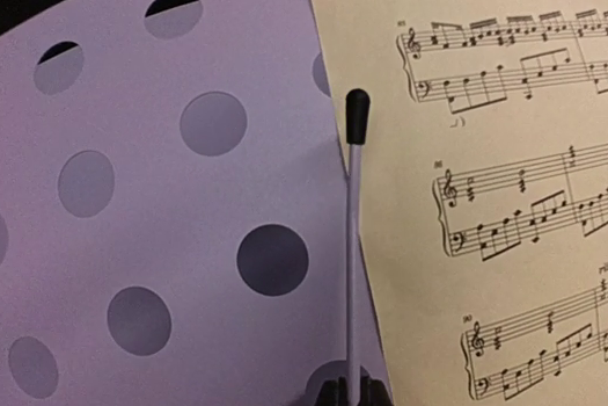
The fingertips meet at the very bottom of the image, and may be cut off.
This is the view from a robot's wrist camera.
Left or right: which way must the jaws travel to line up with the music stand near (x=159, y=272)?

left

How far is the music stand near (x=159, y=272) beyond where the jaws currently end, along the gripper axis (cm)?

1.5cm

